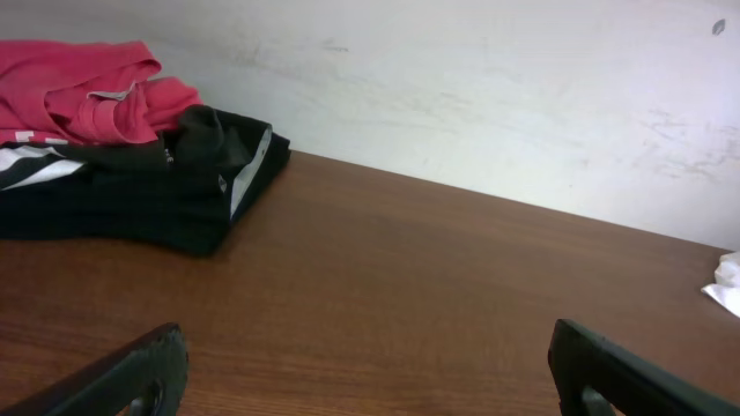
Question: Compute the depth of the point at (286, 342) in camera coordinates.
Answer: 29.2 centimeters

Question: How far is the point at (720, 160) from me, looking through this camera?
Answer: 64.6 centimeters

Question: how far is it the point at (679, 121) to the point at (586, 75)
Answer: 19.0 centimeters

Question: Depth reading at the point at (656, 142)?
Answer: 62.8 centimeters

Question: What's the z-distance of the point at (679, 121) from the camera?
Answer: 61.0 centimeters

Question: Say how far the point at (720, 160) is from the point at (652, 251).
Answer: 20.2 centimeters

